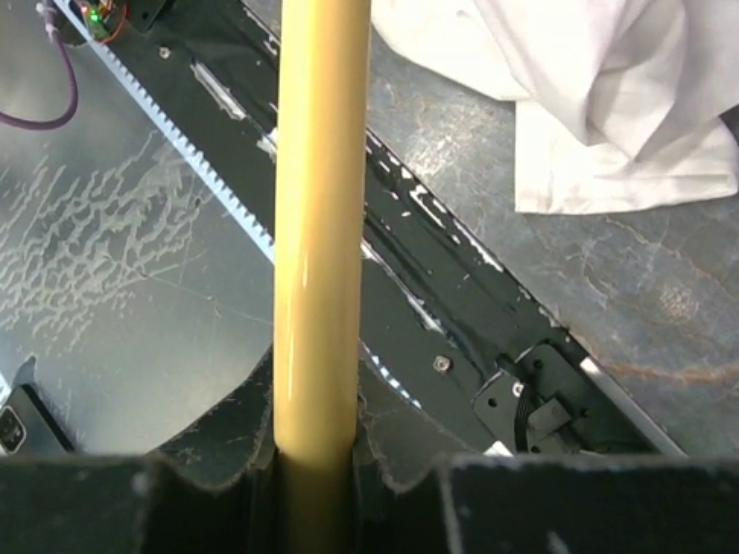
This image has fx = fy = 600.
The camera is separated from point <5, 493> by 1.2 in.
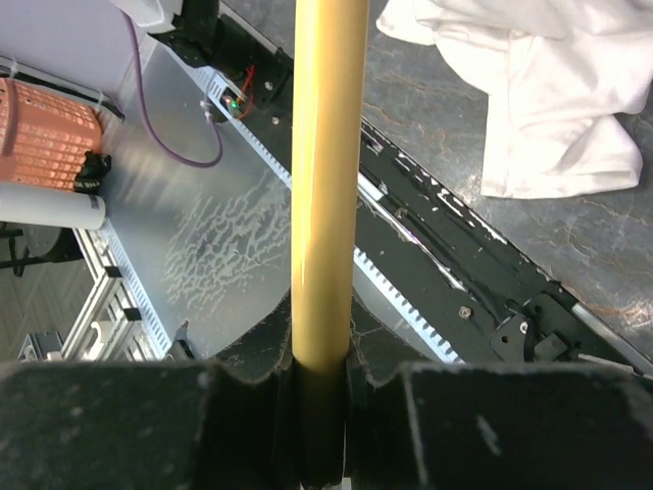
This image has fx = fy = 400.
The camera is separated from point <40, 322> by 110.1 in.
